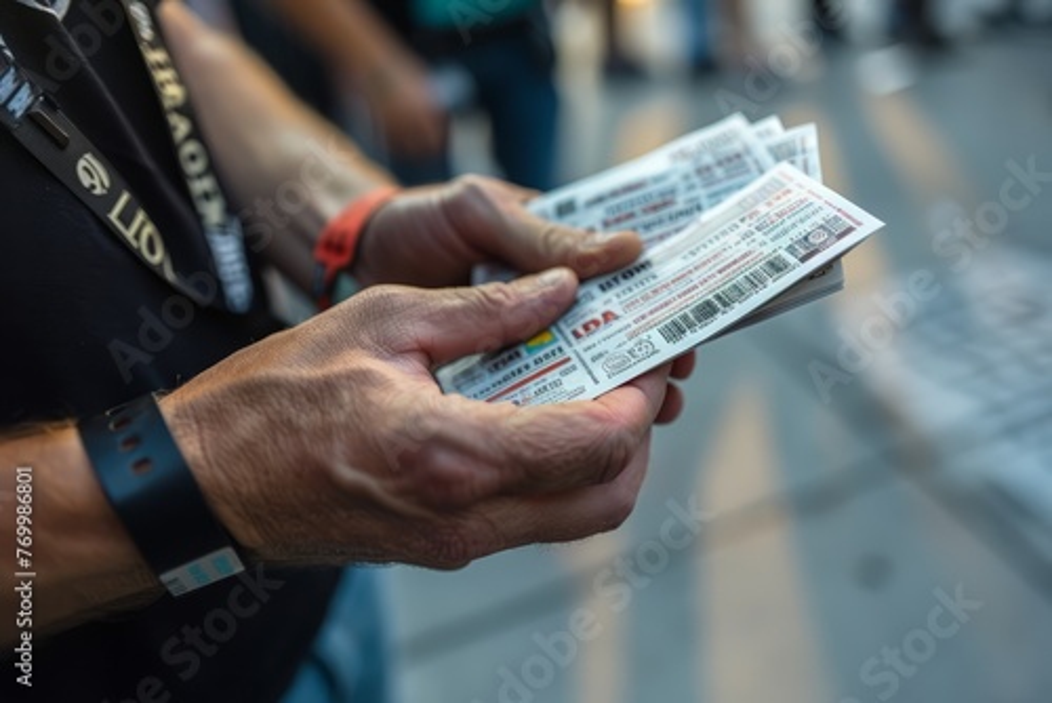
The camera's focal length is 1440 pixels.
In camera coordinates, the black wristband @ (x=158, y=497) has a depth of 41 centimeters.
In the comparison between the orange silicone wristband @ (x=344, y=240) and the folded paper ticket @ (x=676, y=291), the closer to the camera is the folded paper ticket.
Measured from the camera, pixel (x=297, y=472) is 42 centimeters away.
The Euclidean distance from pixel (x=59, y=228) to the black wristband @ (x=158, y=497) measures 9 centimeters.
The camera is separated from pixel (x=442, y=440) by 42 centimeters.
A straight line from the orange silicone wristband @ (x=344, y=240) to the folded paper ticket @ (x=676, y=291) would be 15 centimeters long.
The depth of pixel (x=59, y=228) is 43 centimeters.
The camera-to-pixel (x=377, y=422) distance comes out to 42 centimeters.
